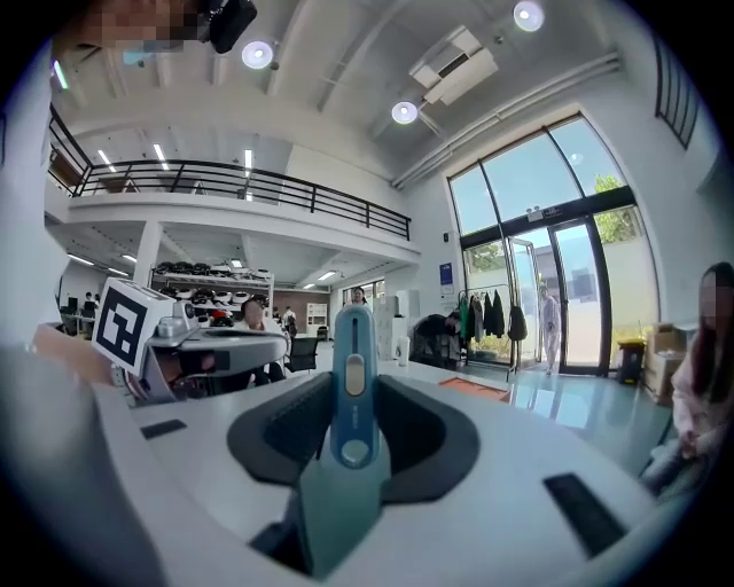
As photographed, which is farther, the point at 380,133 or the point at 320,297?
the point at 320,297

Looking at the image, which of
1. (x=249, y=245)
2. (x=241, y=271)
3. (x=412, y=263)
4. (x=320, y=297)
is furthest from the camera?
(x=320, y=297)

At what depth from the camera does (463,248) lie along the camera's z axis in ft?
10.881

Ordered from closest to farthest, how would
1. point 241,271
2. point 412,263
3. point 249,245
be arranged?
point 241,271
point 249,245
point 412,263

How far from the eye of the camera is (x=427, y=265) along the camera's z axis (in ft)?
12.693

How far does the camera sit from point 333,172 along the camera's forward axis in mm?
3449

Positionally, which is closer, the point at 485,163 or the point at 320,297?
the point at 485,163

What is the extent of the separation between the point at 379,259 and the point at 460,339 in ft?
9.218

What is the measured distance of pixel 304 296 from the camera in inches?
242.09

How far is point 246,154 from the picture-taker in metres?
3.357

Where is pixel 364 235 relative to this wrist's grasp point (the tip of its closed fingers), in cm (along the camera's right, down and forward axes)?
(7.6, -114.3, 312.5)

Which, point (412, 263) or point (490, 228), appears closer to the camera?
point (490, 228)

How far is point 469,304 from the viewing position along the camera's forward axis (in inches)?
109.80

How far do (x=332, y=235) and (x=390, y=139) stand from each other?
344.7 cm

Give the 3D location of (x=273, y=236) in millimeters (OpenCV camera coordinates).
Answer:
(-1354, -862, 2456)

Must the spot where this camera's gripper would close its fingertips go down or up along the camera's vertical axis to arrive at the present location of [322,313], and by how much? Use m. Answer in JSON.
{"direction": "down", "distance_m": 0.760}

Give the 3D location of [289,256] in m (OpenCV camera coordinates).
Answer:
(-1.756, -0.887, 4.049)

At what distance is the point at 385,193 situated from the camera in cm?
416.2

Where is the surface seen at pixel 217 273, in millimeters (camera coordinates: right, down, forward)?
(-2050, -266, 2048)

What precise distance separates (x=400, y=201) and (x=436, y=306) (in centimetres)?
300.8

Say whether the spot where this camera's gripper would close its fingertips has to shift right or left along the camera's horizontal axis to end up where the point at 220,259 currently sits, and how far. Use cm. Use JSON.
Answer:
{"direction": "left", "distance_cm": 361.8}

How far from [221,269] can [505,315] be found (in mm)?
4614

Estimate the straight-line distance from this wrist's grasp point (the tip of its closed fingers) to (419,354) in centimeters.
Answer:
400.2

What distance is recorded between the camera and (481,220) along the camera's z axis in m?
2.999

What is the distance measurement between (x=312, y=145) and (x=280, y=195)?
1.647 metres

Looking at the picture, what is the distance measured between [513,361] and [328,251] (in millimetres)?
4301

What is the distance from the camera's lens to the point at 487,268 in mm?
2899
